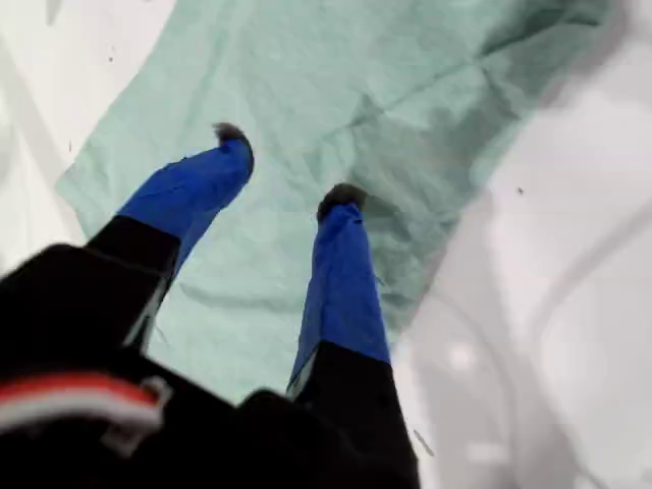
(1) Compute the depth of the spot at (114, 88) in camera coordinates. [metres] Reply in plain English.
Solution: Looking through the camera, the spot at (114, 88) is about 0.429 metres away.
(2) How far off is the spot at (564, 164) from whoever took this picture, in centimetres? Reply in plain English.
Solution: The spot at (564, 164) sits 22.9 centimetres from the camera.
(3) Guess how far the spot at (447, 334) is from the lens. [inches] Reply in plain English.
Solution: The distance between the lens and the spot at (447, 334) is 11.1 inches.
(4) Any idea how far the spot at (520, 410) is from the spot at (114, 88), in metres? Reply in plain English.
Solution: Going straight from the spot at (520, 410) to the spot at (114, 88) covers 0.393 metres.
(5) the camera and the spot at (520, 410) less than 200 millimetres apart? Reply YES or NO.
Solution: NO
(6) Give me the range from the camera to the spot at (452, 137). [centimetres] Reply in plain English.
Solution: The spot at (452, 137) lies at roughly 25.1 centimetres from the camera.
